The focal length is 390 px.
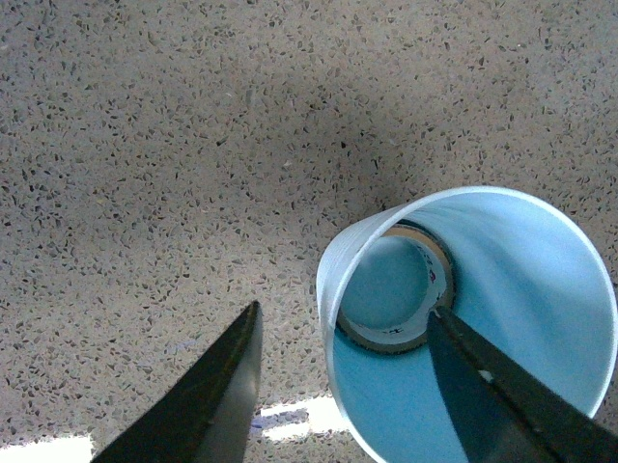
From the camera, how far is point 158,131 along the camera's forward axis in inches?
6.42

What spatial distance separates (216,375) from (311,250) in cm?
10.5

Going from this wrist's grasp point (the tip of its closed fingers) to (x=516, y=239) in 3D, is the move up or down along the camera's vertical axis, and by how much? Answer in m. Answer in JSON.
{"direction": "up", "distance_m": 0.020}

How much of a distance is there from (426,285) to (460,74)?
0.329ft

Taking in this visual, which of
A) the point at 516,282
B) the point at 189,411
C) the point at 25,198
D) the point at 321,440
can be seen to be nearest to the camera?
the point at 189,411

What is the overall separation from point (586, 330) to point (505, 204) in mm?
42

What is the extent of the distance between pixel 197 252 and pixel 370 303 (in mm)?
80

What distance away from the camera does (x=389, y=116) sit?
0.175 metres

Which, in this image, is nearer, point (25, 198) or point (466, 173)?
point (25, 198)

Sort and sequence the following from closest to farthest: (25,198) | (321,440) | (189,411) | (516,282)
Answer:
(189,411)
(516,282)
(25,198)
(321,440)

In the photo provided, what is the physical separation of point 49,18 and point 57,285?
0.360 feet

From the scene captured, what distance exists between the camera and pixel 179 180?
165 mm

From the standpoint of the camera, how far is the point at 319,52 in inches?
6.71

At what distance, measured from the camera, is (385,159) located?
17.6cm

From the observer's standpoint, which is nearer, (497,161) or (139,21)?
(139,21)

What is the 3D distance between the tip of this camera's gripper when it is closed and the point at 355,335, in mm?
69

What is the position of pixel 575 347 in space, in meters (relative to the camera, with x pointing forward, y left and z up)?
(0.108, -0.075, -0.031)

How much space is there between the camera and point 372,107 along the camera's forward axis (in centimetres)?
17.4

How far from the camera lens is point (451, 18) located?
17.8 cm

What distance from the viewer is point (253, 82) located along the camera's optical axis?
0.167 m

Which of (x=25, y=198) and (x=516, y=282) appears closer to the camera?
(x=516, y=282)

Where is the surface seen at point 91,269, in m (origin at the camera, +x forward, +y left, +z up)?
(0.162, 0.092, -0.014)

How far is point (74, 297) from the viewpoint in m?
0.161

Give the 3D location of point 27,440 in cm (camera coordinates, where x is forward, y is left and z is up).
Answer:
(16.2, 11.9, -8.6)

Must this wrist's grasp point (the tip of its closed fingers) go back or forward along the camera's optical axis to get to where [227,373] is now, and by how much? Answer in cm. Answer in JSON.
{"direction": "back", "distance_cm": 2.8}

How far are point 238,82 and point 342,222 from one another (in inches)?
3.00

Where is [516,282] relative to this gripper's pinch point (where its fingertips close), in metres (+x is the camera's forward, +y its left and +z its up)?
(0.030, -0.062, 0.006)
